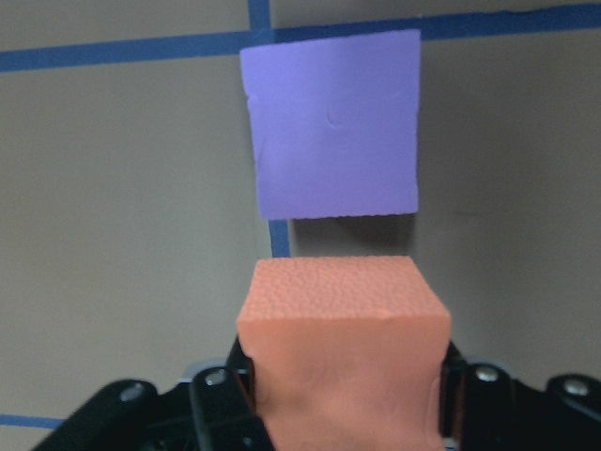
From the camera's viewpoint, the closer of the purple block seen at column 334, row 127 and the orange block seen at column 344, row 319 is the orange block.
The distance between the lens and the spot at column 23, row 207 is twenty-five centimetres.
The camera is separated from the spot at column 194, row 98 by twenty-one centimetres.
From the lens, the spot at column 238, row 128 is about twenty-two centimetres away.
